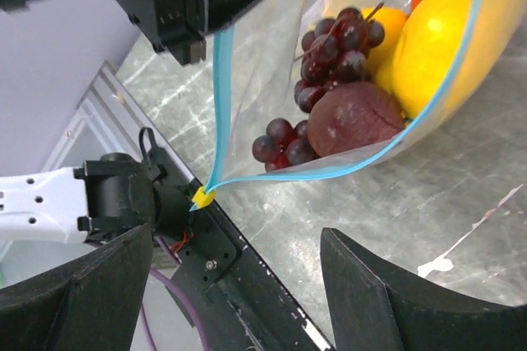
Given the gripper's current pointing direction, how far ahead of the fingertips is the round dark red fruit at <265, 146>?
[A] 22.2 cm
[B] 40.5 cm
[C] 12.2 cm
C
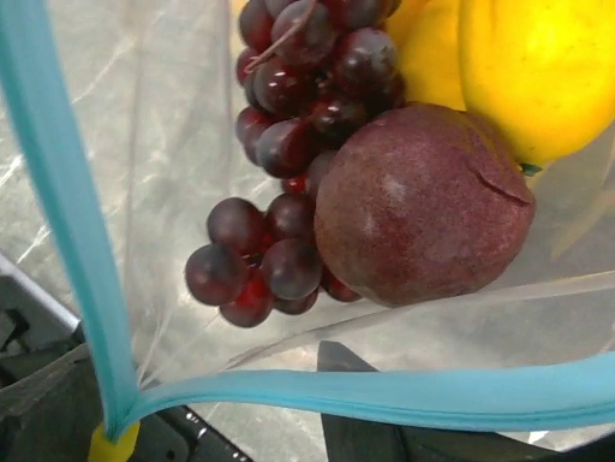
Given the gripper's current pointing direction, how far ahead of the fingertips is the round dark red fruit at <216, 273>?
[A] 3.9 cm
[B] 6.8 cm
A
